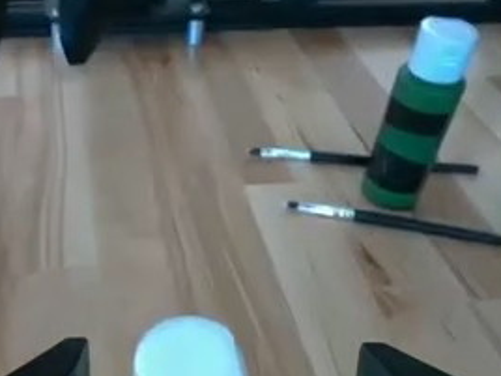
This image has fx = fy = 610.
- Suppose a sheet of paper hides the photo's right half. Would most of the green bottle at pixel [427, 88] be hidden?
= yes
- Should the camera swing left or right to carry the green bottle at pixel [427, 88] away from the centre of the view?
= left
